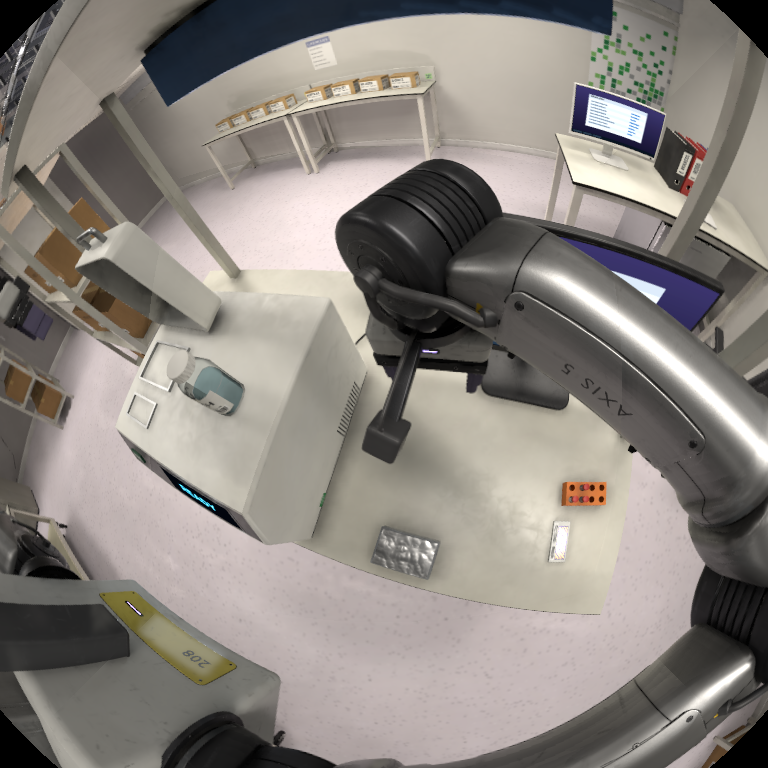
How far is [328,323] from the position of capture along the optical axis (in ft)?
1.696

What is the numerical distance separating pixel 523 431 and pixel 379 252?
2.054 ft

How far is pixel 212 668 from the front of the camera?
0.188m

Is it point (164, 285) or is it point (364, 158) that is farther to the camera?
point (364, 158)

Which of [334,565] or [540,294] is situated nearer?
[540,294]

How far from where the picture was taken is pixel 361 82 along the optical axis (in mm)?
2016

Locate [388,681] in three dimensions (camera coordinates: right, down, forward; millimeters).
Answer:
(24, 1578, 1058)

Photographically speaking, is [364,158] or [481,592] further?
[364,158]

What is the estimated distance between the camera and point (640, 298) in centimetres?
8.8

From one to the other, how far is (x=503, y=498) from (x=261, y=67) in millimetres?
4813

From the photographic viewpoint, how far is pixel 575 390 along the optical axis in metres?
0.120

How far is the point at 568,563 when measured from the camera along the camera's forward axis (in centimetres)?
49.7

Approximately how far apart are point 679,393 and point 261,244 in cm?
316.2

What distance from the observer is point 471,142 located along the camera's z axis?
2715 mm

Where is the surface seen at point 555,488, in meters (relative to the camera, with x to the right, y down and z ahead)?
(0.381, 0.232, 0.573)

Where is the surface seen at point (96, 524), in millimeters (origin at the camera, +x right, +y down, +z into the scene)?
(-2745, 1341, 1735)

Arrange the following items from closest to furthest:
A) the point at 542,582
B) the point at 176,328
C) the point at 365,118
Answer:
1. the point at 542,582
2. the point at 176,328
3. the point at 365,118

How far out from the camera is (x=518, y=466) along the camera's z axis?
611 mm

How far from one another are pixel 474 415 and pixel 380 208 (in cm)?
61.6

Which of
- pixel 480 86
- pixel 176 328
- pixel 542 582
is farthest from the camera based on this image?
pixel 480 86

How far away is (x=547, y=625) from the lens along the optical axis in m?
1.041

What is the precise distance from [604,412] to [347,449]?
63.5 cm

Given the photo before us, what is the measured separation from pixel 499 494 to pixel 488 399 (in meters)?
0.222
